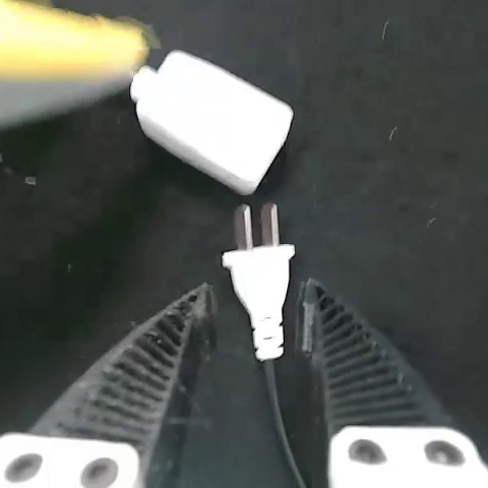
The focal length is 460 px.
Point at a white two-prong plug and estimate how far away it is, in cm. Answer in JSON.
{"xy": [259, 268], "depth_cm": 14.7}
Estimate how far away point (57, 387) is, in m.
0.154
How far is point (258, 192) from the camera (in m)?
0.169
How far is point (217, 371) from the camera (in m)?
0.158
